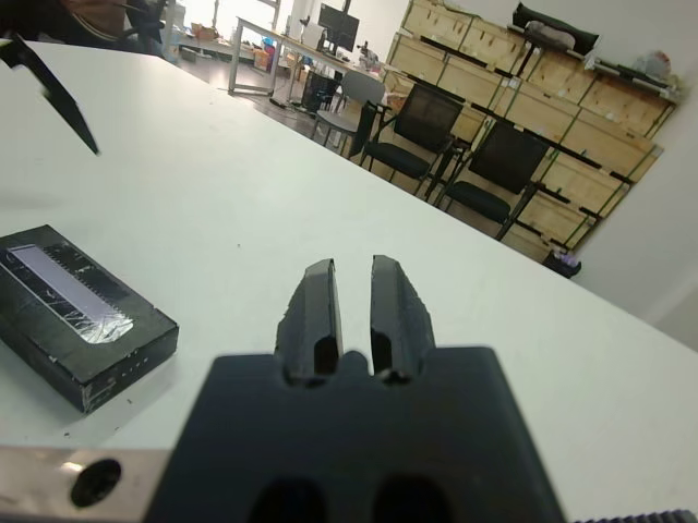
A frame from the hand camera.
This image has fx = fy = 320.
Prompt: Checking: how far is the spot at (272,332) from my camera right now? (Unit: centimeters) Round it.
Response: 24 centimeters.

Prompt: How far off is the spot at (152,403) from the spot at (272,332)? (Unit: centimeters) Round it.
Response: 9 centimeters.

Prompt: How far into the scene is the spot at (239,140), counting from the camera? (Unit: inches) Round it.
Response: 21 inches.

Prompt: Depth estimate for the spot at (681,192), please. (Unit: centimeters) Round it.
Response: 223 centimeters.

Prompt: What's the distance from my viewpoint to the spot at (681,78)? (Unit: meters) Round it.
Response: 2.32 meters.

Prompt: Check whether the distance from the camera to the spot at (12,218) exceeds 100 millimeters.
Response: Yes.

